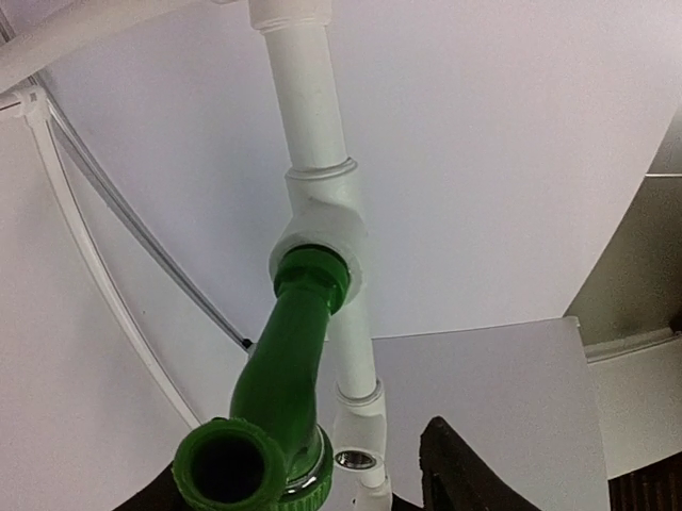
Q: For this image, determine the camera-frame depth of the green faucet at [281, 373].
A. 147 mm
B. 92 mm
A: B.
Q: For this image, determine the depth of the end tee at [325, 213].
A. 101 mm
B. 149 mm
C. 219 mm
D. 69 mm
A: B.
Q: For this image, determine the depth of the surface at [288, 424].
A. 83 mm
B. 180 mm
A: A.
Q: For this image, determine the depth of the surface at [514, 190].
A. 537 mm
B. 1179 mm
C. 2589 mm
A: A.
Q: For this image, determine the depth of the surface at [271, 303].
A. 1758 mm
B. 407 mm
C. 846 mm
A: C.
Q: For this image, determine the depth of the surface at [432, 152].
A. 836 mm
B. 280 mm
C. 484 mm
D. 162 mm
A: C.
